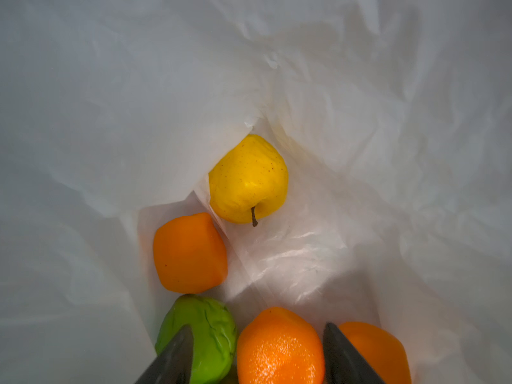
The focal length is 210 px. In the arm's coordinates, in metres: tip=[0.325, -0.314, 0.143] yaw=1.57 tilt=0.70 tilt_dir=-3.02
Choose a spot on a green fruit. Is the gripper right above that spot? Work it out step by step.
Green fruit: pixel (210, 332)
Where the gripper would land: (267, 294)
Gap right in the picture ~ -0.045 m
Gap up in the picture ~ -0.021 m
Picture right, in the arm's axes = (cos(yaw), sin(yaw)) = (cos(1.57), sin(1.57)) = (0.001, 1.000)
Picture up, in the arm's axes = (-sin(yaw), cos(yaw)) = (-1.000, 0.001)
Move = gap right * picture right + gap up * picture up = -0.045 * (0.001, 1.000) + (-0.021) * (-1.000, 0.001) = (0.021, -0.045) m
Goal = tip + move = (0.325, -0.314) + (0.021, -0.045) = (0.346, -0.359) m
Distance to move = sqrt(0.021**2 + (-0.045)**2) = 0.050 m
Lined up (within 0.02 m)? 0.050 >= 0.02, so no
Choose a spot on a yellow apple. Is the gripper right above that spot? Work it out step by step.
Yellow apple: pixel (247, 179)
Where the gripper would land: (267, 294)
Gap right in the picture ~ -0.011 m
Gap up in the picture ~ 0.090 m
Picture right, in the arm's axes = (cos(yaw), sin(yaw)) = (cos(1.57), sin(1.57)) = (0.001, 1.000)
Picture up, in the arm's axes = (-sin(yaw), cos(yaw)) = (-1.000, 0.001)
Move = gap right * picture right + gap up * picture up = -0.011 * (0.001, 1.000) + 0.090 * (-1.000, 0.001) = (-0.090, -0.011) m
Goal = tip + move = (0.325, -0.314) + (-0.090, -0.011) = (0.235, -0.325) m
Distance to move = sqrt((-0.090)**2 + (-0.011)**2) = 0.091 m
Lined up (within 0.02 m)? 0.091 >= 0.02, so no
